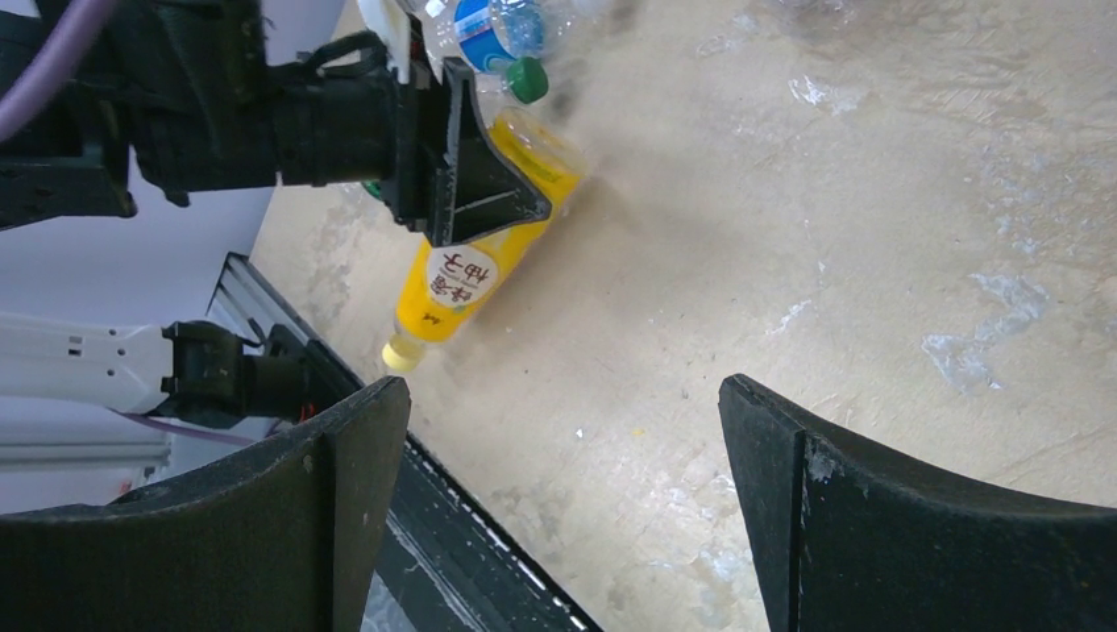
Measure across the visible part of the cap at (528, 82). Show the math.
Real size ≈ 3.2 cm
Opposite edges: (517, 59), (537, 99)
Size in the image = √((537 − 517)² + (99 − 59)²) = 45 px
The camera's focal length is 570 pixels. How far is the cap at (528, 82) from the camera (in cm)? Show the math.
Depth = focal length × real size ÷ size in the image = 570 × 3.2 ÷ 45 = 40.5 cm
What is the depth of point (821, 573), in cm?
9.0
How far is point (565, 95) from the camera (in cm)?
45.2
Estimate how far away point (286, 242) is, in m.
0.70
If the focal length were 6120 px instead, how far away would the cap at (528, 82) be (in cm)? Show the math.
Depth = focal length × real size ÷ size in the image = 6120 × 3.2 ÷ 45 = 435.2 cm
